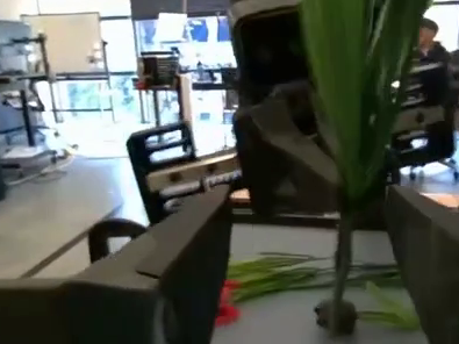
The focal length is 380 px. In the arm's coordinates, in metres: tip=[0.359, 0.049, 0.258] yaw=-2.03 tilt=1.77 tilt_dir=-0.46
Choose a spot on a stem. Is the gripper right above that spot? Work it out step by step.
Stem: at (346, 123)
Spot straight below the gripper: (309, 204)
Offset right in the image: about 0.013 m
Offset up in the image: about 0.011 m
Image right, in the arm's axes = (cos(yaw), sin(yaw)) = (cos(-2.03), sin(-2.03)) = (-0.443, -0.896)
Image up, in the arm's axes = (-sin(yaw), cos(yaw)) = (0.896, -0.443)
Move = offset right * image right + offset up * image up = 0.013 * (-0.443, -0.896) + 0.011 * (0.896, -0.443) = (0.004, -0.017) m
Target = tip + move = (0.359, 0.049) + (0.004, -0.017) = (0.363, 0.032) m
Distance to move = sqrt(0.004^2 + (-0.017)^2) = 0.017 m
Lined up (within 0.02 m)? 0.017 < 0.02, so yes
